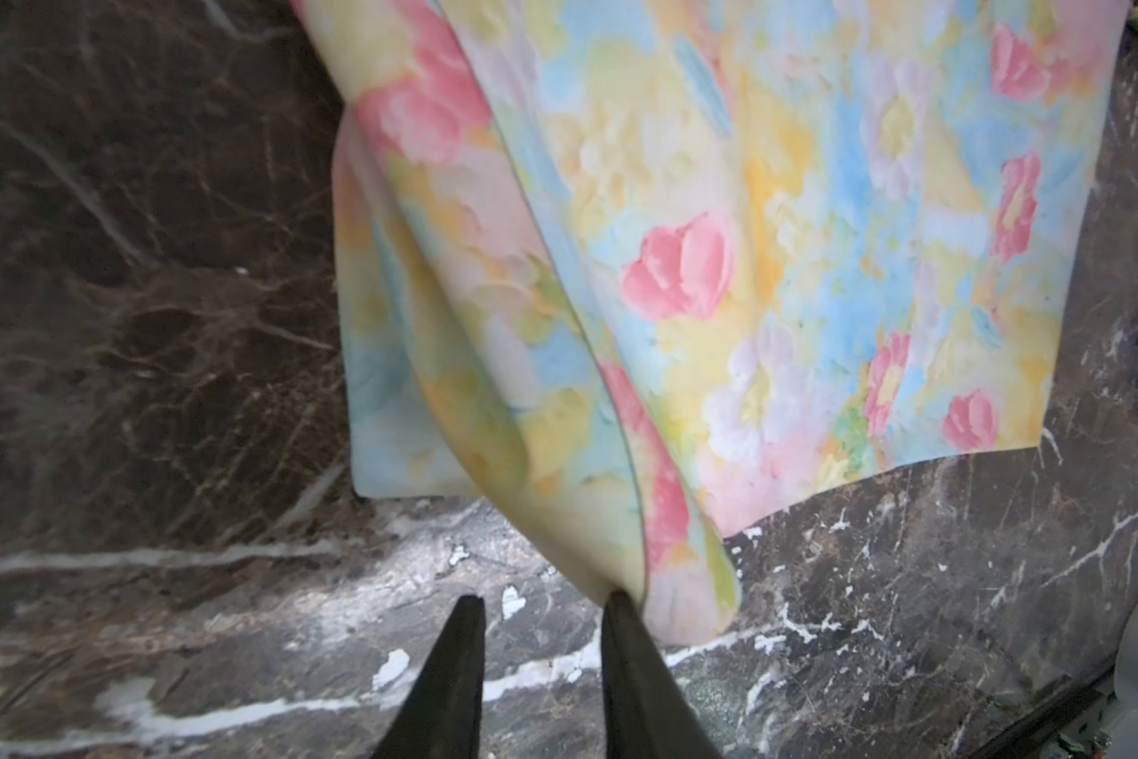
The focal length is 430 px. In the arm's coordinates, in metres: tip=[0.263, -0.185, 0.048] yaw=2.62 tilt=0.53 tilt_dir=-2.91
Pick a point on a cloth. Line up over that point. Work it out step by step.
Cloth: pixel (708, 230)
Going straight down, the gripper lands at: (484, 540)
Offset right in the picture ≈ 0.063 m
Offset up in the picture ≈ 0.088 m
Picture right, in the arm's axes = (cos(yaw), sin(yaw)) = (cos(2.62), sin(2.62)) = (-0.867, 0.498)
Picture up, in the arm's axes = (-sin(yaw), cos(yaw)) = (-0.498, -0.867)
Move = offset right · picture right + offset up · picture up = 0.063 · (-0.867, 0.498) + 0.088 · (-0.498, -0.867) = (-0.098, -0.045) m
Goal = tip + move = (0.263, -0.185) + (-0.098, -0.045) = (0.165, -0.230) m
Length of the move = √((-0.098)² + (-0.045)²) = 0.108 m
Already lined up (within 0.02 m)? 0.108 ≥ 0.02, so no
